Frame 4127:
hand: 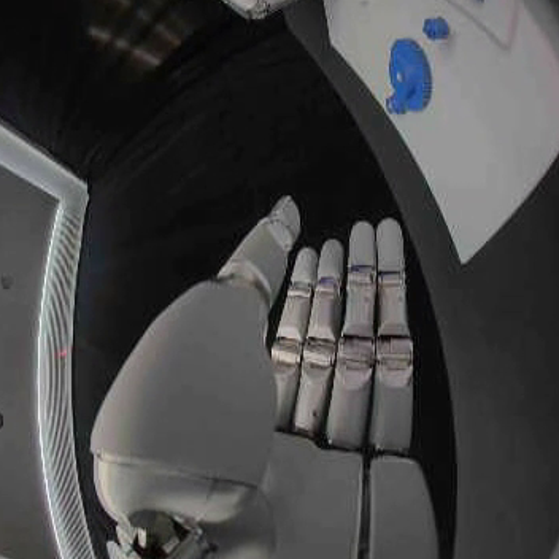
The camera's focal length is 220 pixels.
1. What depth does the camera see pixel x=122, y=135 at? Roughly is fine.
Depth: 45 inches.
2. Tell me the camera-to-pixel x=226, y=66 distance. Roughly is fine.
That's 40 inches.
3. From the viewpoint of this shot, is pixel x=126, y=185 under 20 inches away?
No
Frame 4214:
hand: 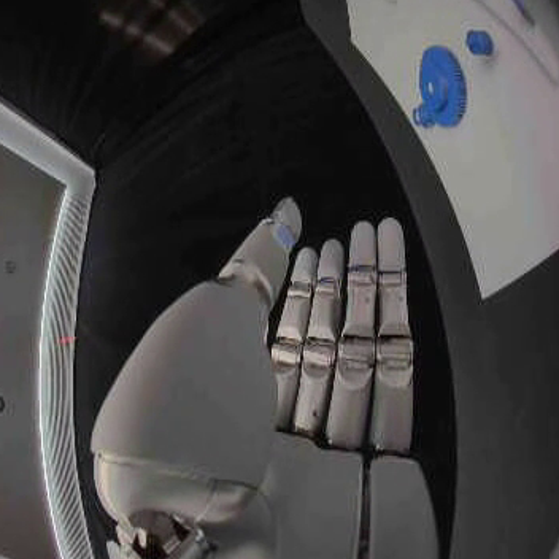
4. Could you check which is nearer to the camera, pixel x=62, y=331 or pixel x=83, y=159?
Pixel x=62, y=331 is nearer the lens.
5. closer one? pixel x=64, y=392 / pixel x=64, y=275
Pixel x=64, y=392 is in front.
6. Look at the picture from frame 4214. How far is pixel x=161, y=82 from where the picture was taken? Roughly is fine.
It's roughly 40 inches from the lens.
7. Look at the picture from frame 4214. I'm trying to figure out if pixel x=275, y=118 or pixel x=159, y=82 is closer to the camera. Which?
Pixel x=275, y=118 is nearer.
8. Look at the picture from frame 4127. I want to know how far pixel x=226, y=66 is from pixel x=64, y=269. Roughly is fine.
It's about 58 inches.
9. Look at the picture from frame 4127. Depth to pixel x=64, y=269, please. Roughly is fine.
Maybe 39 inches.
